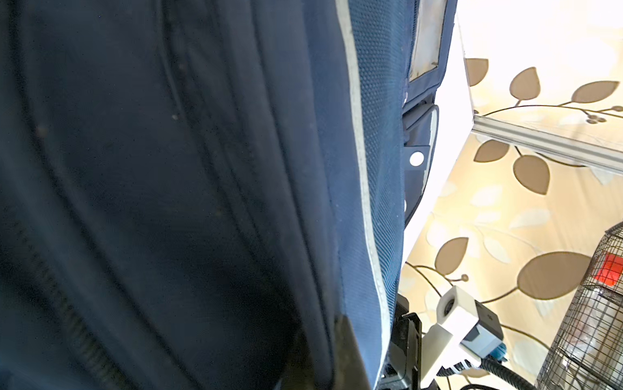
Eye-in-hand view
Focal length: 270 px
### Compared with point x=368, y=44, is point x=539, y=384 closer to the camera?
No.

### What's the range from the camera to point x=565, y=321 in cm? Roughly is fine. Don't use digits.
Forty-nine centimetres.

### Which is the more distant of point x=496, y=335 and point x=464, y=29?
Point x=464, y=29.

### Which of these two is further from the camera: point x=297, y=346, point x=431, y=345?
Point x=431, y=345.

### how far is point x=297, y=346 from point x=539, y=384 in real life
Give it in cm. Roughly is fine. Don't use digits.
Sixty-three centimetres.

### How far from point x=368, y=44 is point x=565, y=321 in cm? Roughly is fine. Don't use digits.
Sixty-five centimetres.

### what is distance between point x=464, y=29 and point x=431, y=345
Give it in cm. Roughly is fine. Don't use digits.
Forty-eight centimetres.

